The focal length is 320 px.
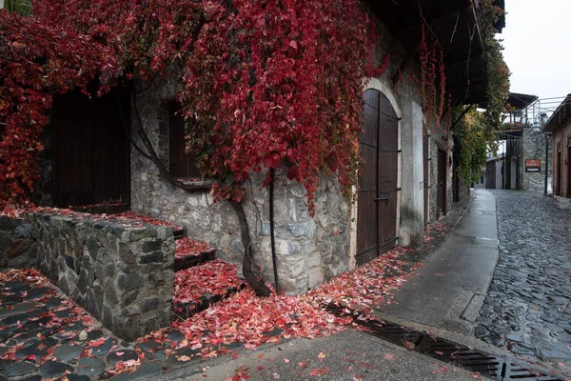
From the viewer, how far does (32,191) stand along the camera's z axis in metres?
4.27

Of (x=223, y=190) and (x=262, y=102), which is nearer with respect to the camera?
(x=262, y=102)

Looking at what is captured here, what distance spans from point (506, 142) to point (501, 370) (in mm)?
29162

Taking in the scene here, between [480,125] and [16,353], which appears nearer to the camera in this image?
[16,353]

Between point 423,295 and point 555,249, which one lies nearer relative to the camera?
point 423,295

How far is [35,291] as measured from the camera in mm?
3338

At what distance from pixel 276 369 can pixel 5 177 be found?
3.90m

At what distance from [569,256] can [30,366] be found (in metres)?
6.93

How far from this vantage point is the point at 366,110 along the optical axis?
4.77 metres

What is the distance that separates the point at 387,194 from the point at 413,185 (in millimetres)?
641

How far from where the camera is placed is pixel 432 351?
2.55m

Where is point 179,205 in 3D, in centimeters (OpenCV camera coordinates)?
(-152, 21, 459)

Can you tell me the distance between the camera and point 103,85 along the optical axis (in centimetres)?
440

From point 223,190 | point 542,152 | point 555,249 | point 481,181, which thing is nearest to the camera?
point 223,190

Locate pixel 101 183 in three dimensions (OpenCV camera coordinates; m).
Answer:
(-2.93, -0.11, 5.09)

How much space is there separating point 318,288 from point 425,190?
5.09m

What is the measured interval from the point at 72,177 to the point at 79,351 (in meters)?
3.20

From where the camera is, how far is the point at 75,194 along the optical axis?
15.9ft

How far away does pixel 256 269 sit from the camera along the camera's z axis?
3596 millimetres

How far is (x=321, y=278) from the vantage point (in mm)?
3797

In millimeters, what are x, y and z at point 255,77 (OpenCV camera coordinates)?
(-306, -1151, 3270)

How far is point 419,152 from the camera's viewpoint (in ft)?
19.0

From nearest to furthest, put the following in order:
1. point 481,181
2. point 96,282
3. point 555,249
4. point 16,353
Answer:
point 16,353, point 96,282, point 555,249, point 481,181
